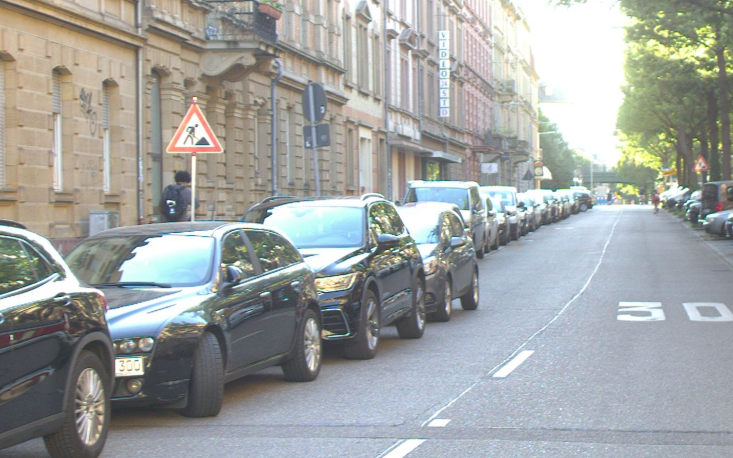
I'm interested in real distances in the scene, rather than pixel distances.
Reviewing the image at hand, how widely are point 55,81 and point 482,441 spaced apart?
732 inches

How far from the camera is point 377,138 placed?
6415 centimetres

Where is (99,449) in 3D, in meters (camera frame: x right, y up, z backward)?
(-1.62, -1.33, -11.03)

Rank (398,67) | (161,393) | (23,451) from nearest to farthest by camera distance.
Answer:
(23,451) < (161,393) < (398,67)

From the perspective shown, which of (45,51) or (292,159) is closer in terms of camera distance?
(45,51)

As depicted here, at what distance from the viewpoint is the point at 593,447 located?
11.8m

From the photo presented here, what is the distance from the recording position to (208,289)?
1379cm

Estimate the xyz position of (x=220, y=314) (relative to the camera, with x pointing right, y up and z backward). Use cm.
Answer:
(-108, -63, -1353)

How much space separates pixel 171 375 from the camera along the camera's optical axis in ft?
42.2

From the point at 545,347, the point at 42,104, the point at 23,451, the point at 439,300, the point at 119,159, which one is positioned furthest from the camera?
the point at 119,159

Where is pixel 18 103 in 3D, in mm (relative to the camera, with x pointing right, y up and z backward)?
(-5380, 1936, -28162)

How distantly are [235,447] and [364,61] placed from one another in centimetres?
4982

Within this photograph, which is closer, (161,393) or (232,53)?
(161,393)

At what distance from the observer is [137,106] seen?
111ft

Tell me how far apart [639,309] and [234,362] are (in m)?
13.3

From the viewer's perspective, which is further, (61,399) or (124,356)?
(124,356)

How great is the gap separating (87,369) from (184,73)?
26365 millimetres

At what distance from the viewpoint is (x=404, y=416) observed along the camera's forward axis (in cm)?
1337

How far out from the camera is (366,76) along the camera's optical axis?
201 feet

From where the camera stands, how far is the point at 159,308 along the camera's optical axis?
13.2 meters

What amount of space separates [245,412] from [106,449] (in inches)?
115

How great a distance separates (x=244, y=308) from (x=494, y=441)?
269 centimetres

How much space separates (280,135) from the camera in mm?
46284
